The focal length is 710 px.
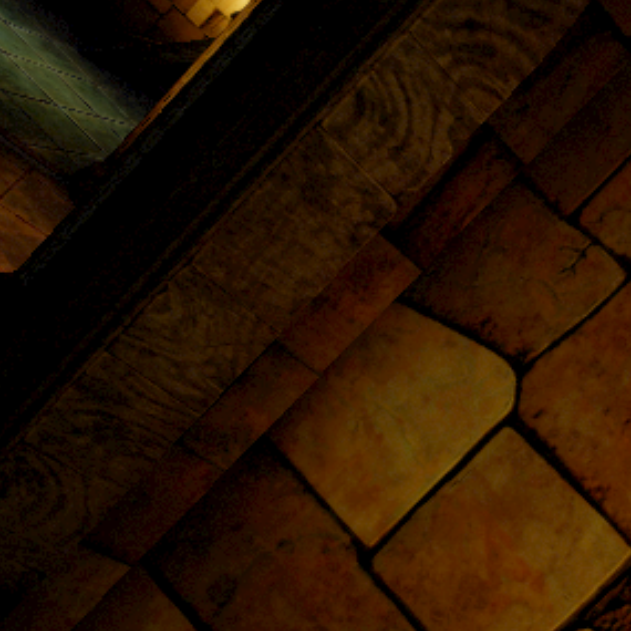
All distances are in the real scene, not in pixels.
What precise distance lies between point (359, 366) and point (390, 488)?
0.40 metres

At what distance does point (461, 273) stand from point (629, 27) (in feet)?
2.99

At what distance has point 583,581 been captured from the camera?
6.87 feet

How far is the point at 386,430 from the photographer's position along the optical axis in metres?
2.32

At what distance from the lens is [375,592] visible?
236 centimetres

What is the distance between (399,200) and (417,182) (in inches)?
2.9

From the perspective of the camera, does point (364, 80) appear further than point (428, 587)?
No

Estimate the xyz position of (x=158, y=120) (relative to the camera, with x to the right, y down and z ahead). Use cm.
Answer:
(-115, -150, 561)

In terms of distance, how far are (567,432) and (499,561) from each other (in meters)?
0.46

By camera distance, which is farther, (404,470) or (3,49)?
(3,49)

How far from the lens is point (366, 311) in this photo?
2.29m

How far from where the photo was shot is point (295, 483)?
7.99ft

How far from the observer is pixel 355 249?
2.12 meters

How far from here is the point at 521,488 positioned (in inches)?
85.8

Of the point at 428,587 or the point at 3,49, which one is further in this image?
the point at 3,49

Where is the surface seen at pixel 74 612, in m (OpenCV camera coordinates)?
(-0.78, 0.99, 2.69)

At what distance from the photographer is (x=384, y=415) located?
2322 millimetres

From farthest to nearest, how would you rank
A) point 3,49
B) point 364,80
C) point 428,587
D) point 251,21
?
point 3,49, point 251,21, point 428,587, point 364,80

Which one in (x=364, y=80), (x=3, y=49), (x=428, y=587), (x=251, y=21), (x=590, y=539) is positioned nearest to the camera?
(x=364, y=80)

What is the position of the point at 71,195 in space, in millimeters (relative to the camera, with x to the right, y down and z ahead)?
(-2824, -1471, 9123)

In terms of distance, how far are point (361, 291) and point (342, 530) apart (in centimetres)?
79

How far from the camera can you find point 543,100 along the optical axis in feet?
6.65

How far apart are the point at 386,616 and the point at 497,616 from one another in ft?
1.18
